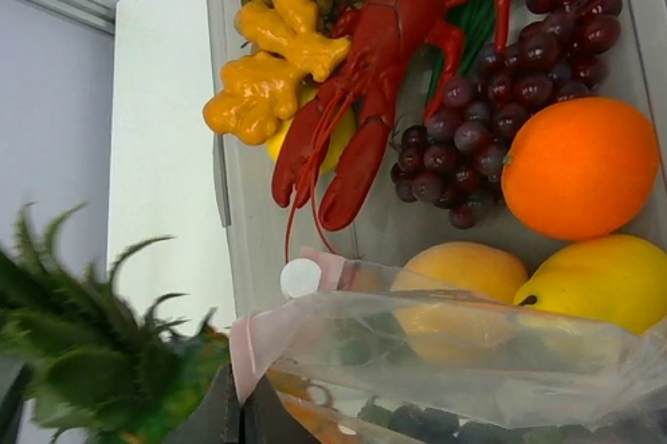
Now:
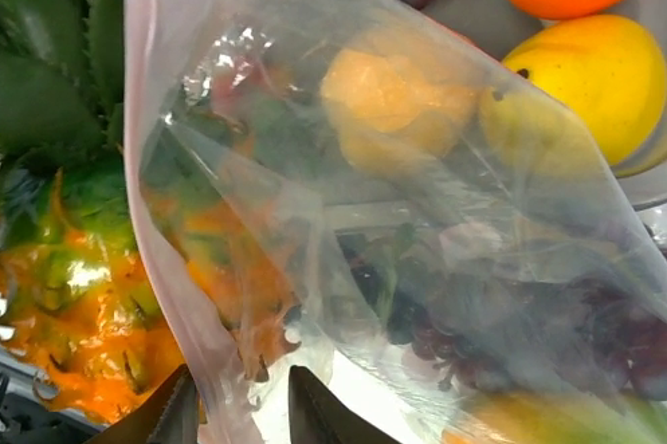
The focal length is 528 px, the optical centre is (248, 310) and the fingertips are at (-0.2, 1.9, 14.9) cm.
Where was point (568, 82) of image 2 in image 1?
[574, 301]
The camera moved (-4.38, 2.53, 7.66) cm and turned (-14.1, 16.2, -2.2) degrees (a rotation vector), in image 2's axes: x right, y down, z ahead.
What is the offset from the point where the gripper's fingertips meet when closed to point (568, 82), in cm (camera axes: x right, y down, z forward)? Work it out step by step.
In image 1: (574, 301)
Lens distortion: small
Without the rotation = (574, 301) rotated by (14.1, -16.2, 2.2) degrees = (403, 185)
Shift in x = 403 − 568 = -165 px
Pixels from centre = 403 − 248 = 155 px
Depth = (focal length × move right − pixels from centre × move ahead) / shift = (528 × (-4.38) − 155 × 7.66) / (-165) = (-2312.64 − 1187.3) / (-165) = -3499.94 / (-165) = 21.2 cm
Right of the camera ≈ 13.1 cm
Down from the camera ≈ -9.3 cm
From the fingertips = (right, down, depth) − fingertips = (13.1, -9.3, 21.2) − (-0.2, 1.9, 14.9) = (13.3, -11.2, 6.3) cm
If I closed now, would that point be between the fingertips? no
